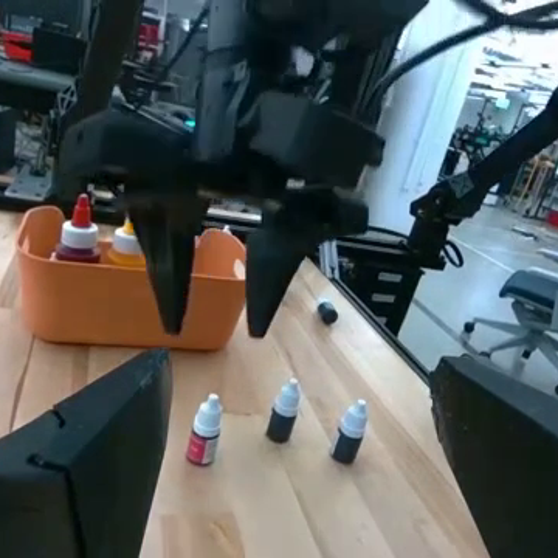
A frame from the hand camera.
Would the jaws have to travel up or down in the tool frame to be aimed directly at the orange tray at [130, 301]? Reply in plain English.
For pointing at the orange tray at [130, 301], the required vertical shift in gripper coordinates is down.
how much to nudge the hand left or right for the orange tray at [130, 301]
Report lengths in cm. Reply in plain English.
Measured sideways from the fingers, the position of the orange tray at [130, 301] is 12.1 centimeters left.
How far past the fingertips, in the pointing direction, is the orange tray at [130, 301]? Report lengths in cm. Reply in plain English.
The approach depth from the fingertips to the orange tray at [130, 301] is about 29.5 centimeters.
